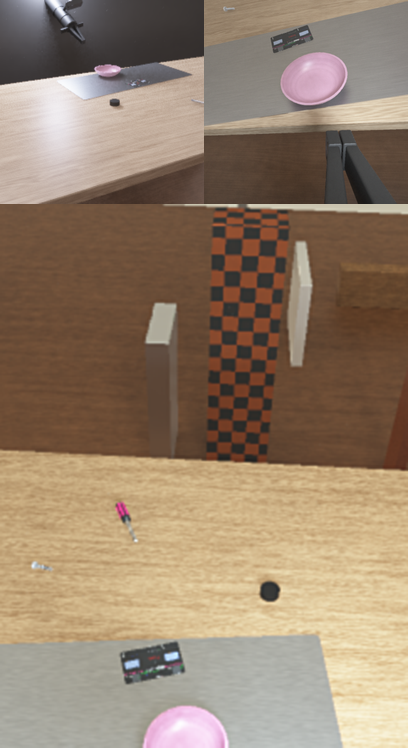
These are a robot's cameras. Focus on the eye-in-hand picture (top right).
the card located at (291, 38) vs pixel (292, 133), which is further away pixel (292, 133)
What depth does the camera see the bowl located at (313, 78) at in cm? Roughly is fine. 32
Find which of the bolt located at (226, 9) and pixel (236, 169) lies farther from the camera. pixel (236, 169)
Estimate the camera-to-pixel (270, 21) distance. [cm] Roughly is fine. 47
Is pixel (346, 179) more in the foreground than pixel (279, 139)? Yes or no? yes
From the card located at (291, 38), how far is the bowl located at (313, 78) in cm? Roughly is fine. 13
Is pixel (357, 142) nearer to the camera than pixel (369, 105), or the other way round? pixel (369, 105)
